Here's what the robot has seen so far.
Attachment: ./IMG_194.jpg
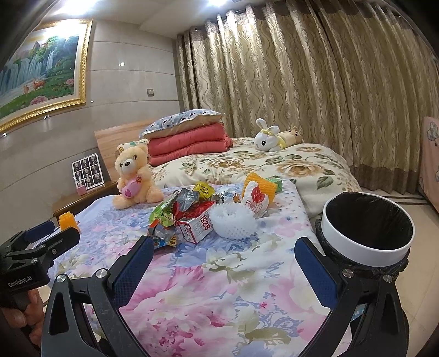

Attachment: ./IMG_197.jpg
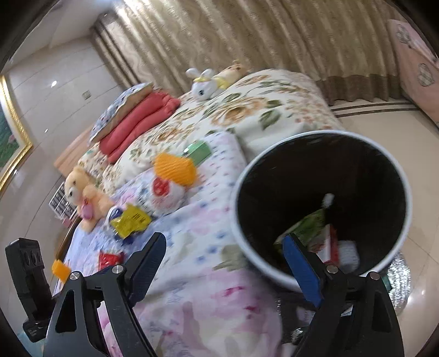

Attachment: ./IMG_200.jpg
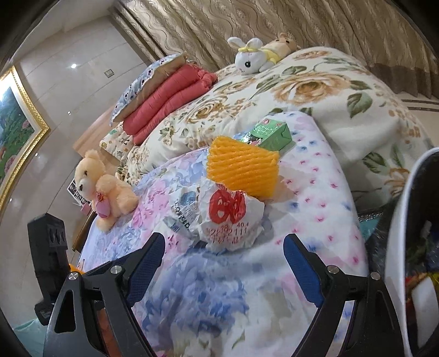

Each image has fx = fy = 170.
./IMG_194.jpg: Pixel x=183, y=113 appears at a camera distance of 1044 millimeters.
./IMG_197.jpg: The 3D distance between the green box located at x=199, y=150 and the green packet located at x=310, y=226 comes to 274 millimeters.
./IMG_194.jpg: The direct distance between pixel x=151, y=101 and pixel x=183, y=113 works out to 897 millimeters.
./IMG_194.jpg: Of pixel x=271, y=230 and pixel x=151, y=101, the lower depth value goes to pixel x=271, y=230.
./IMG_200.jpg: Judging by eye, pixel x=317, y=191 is 158 millimeters from the camera.
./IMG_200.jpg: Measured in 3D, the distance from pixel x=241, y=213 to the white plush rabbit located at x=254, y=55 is 667 millimeters.
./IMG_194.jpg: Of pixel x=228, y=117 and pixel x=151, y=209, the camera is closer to pixel x=151, y=209.
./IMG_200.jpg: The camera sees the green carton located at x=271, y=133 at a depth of 218 millimeters.
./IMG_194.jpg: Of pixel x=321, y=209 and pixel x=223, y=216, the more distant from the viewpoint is pixel x=321, y=209.
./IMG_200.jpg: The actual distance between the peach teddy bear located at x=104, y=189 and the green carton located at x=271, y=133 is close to 409 millimeters.
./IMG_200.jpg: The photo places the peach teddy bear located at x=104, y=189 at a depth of 360 millimeters.
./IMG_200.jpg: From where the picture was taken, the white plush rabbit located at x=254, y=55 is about 510 millimeters away.
